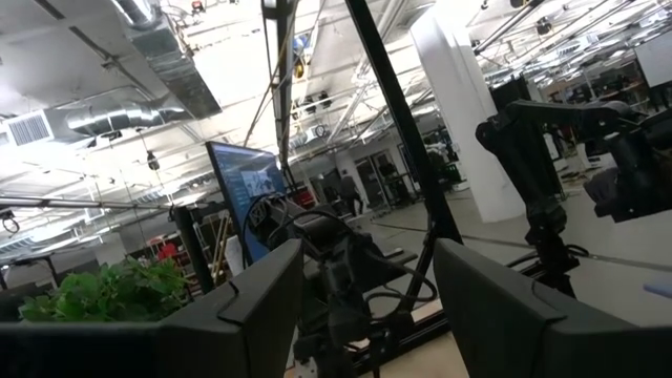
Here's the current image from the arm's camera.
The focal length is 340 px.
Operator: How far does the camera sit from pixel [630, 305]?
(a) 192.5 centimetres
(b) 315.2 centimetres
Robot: a
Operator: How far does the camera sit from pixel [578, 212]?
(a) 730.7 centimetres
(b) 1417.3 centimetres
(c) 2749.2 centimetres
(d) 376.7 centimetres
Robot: d
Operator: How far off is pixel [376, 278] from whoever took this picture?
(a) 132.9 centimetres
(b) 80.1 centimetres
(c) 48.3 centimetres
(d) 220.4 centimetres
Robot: c
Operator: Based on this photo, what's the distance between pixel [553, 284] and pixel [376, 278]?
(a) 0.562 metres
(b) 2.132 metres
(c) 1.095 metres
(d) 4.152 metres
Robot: a
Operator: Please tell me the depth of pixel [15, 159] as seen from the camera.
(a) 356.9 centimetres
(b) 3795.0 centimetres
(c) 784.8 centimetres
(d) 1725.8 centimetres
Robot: a
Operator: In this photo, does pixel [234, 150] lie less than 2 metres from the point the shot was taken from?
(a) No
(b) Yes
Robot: b
